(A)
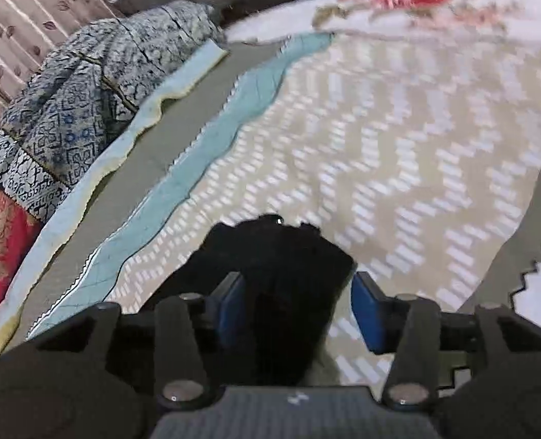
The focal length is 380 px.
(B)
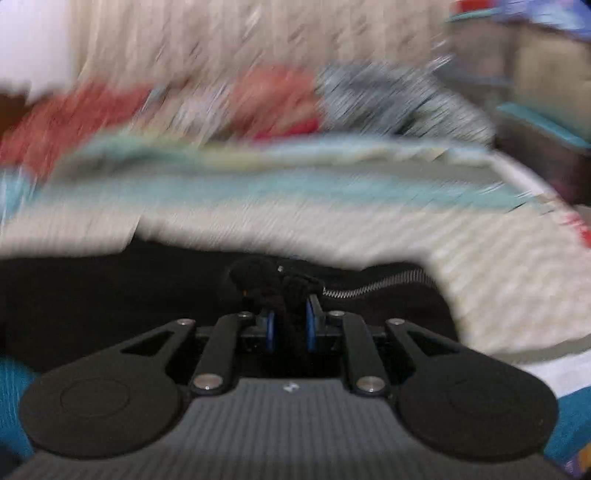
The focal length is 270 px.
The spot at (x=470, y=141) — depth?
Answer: 23.3 inches
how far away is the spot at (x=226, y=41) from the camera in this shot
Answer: 41.3 inches
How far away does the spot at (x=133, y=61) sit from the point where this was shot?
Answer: 42.3 inches
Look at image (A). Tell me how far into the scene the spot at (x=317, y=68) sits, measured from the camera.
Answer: 14.1 inches
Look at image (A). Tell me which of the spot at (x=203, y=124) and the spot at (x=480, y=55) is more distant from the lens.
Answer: The spot at (x=203, y=124)
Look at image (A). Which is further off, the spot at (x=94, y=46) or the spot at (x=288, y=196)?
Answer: The spot at (x=94, y=46)
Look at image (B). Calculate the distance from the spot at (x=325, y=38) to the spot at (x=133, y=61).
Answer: 39.3 inches
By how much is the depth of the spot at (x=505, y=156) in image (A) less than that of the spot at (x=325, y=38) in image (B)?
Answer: 33.7 inches
